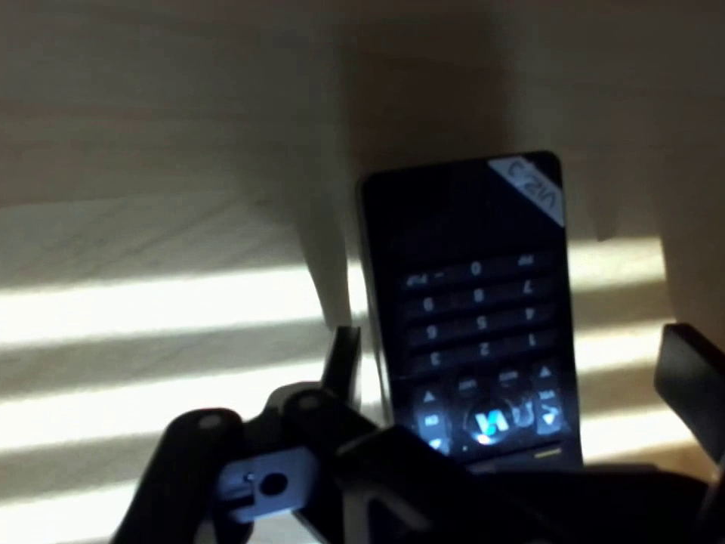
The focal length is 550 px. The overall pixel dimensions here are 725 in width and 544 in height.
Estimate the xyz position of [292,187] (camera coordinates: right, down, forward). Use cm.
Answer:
(-2.0, -2.4, 16.1)

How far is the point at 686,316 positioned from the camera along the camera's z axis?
0.184m

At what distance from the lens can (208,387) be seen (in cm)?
16.9

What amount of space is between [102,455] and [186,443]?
0.269 ft

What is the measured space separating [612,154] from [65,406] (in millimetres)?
180

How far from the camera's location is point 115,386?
165 millimetres

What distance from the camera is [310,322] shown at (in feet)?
0.553

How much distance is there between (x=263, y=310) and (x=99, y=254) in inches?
1.82

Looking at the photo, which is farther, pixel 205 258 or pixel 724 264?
pixel 724 264

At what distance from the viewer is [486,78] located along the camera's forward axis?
0.161 metres

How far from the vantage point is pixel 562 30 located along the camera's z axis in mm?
161

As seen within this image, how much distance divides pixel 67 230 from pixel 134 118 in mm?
35

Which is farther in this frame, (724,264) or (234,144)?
(724,264)

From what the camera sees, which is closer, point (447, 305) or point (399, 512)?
point (399, 512)

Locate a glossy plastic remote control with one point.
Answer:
(473,310)

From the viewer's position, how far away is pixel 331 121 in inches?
6.24

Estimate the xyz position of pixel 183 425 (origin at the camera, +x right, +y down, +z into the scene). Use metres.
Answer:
(-0.034, 0.029, 0.108)

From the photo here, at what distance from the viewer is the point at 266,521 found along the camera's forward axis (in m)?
0.179
